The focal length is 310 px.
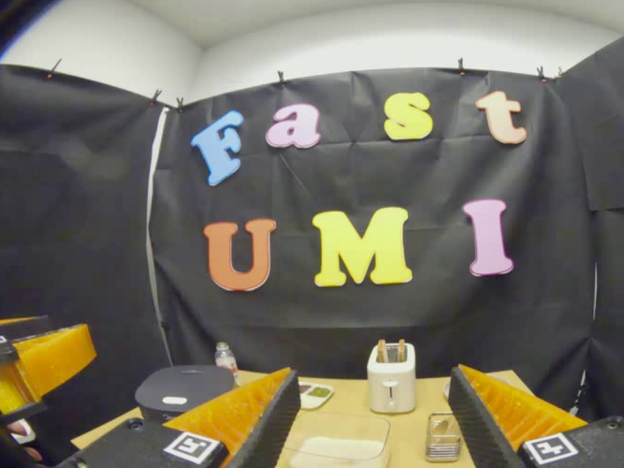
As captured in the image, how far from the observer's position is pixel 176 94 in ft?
4.797

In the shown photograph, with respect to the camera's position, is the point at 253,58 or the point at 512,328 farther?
the point at 253,58

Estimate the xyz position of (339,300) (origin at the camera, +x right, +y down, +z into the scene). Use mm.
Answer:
(96, 282, 1092)

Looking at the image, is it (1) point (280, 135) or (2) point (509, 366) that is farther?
(1) point (280, 135)

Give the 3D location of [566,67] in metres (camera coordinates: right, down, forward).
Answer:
(1.228, -1.059, 0.895)

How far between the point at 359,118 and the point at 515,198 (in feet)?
2.367

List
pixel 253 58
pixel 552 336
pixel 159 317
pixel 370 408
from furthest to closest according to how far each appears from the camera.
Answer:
1. pixel 253 58
2. pixel 159 317
3. pixel 552 336
4. pixel 370 408

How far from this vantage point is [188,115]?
1300 millimetres

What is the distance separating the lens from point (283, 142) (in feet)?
3.957

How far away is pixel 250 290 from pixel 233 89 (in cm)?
114.7

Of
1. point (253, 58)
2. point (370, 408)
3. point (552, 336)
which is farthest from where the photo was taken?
point (253, 58)

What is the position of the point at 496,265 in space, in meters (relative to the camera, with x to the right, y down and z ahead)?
(0.670, 0.124, 0.947)

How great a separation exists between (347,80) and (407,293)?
3.478 feet

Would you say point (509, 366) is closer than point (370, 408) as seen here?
No

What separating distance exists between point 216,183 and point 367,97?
2.500 ft

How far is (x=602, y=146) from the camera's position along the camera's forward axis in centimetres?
73.4

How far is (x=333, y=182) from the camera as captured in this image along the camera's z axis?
3.798ft

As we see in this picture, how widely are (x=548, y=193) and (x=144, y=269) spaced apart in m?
1.729

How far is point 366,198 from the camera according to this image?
1131mm

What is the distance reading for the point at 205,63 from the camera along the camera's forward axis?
155.5cm

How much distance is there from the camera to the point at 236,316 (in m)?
1.175

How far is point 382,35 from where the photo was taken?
4.079ft

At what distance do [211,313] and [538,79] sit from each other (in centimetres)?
196.2
